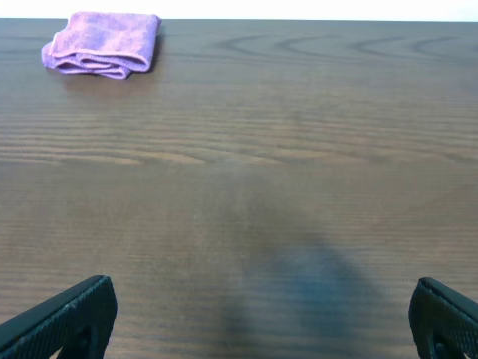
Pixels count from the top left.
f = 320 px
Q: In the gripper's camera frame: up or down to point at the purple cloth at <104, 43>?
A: Up.
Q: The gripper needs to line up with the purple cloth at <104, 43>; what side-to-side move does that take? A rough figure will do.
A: Left 20 centimeters.
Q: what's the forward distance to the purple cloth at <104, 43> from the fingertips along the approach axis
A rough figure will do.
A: 37 centimeters.
